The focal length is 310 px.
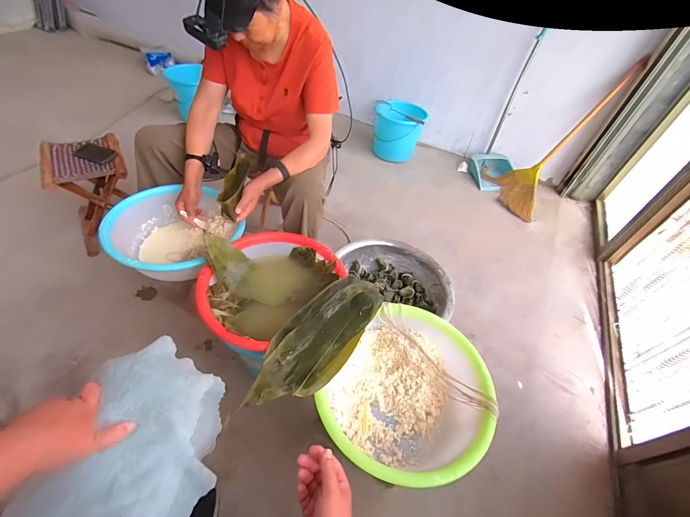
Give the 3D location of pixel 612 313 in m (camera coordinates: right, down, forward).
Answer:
(0.937, 0.194, 1.093)

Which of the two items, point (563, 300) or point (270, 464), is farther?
point (563, 300)

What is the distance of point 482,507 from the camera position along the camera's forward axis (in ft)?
2.666

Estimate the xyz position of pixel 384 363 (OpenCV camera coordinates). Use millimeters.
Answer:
(95, 252, 747)

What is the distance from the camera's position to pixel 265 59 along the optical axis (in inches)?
35.59

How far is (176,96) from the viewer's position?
6.454 ft

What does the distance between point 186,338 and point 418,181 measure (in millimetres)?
1364

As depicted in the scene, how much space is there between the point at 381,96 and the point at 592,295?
1.594 meters

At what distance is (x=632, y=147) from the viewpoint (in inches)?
56.72

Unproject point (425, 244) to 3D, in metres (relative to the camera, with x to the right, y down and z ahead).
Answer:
(0.364, -0.065, 1.415)

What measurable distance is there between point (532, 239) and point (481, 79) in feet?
3.071

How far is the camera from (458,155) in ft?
6.305

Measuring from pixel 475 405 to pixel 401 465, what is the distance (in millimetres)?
186

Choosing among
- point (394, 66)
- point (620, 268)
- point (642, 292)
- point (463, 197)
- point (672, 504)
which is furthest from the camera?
point (394, 66)

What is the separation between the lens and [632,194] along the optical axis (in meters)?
1.380

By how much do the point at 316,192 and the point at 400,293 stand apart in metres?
0.483

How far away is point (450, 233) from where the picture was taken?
1.462 metres

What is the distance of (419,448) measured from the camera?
2.090ft

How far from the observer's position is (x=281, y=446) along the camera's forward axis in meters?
0.812

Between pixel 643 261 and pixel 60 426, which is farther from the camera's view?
pixel 643 261

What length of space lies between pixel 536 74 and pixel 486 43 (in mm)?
324

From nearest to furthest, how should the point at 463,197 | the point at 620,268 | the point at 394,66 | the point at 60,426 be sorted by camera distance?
the point at 60,426
the point at 620,268
the point at 463,197
the point at 394,66

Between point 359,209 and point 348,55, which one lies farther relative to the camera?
point 348,55
